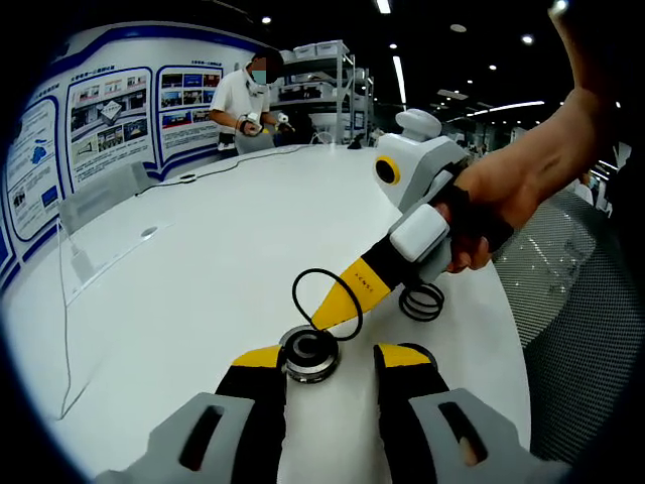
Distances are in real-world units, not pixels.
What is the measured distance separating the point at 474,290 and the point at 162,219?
57.7cm

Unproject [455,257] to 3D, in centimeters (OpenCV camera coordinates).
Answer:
(9.9, 0.8, 14.5)

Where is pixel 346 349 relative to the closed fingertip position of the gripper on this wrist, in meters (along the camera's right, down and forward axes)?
(0.011, 0.021, 0.037)

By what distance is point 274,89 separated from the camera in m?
2.036

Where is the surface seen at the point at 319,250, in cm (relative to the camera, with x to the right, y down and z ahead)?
(-1.0, 0.4, 27.1)

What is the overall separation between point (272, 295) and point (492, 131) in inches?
302.98

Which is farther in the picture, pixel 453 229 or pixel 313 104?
pixel 313 104

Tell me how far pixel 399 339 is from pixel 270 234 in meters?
0.228

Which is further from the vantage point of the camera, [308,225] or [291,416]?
[308,225]

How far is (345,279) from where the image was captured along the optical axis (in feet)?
0.391

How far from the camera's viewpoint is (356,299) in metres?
0.114

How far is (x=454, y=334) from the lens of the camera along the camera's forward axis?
15.6 cm

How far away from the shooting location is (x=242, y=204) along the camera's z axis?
418mm

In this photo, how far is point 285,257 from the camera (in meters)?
0.257

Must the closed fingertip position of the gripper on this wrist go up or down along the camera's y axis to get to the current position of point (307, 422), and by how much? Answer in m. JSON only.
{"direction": "down", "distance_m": 0.053}

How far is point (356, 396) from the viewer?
0.118m

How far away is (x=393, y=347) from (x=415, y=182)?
0.123 m

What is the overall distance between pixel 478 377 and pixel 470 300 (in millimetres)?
93

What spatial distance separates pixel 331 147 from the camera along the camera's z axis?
1335mm

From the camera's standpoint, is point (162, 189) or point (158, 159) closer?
point (162, 189)

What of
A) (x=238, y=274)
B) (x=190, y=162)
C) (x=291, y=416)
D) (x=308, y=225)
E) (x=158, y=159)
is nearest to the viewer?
(x=291, y=416)

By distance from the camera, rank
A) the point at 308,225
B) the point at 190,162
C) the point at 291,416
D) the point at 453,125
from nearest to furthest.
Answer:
the point at 291,416 < the point at 308,225 < the point at 190,162 < the point at 453,125

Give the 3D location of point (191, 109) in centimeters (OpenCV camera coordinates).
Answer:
(-149.8, -152.0, 163.0)

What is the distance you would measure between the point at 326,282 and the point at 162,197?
2.136ft

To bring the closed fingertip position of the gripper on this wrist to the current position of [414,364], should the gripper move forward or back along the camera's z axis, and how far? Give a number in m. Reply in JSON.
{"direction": "back", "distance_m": 0.037}

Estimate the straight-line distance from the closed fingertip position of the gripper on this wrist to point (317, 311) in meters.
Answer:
0.024

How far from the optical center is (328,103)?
6.609ft
